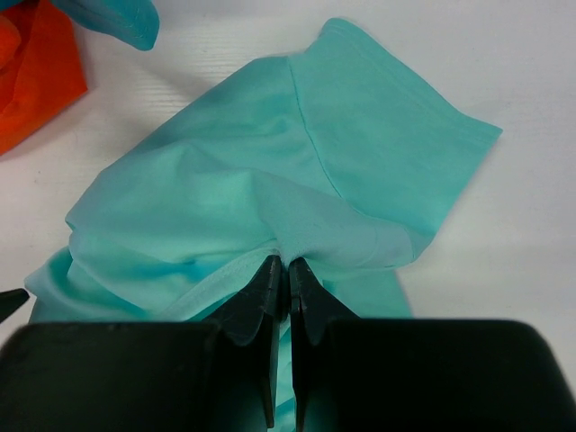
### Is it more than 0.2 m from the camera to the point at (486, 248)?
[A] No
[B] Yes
B

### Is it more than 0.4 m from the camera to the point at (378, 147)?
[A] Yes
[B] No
B

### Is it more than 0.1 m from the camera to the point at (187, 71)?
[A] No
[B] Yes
B

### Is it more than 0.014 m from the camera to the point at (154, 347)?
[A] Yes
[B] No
A

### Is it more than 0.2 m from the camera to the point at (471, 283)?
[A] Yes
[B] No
A

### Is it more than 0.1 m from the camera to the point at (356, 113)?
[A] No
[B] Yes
B

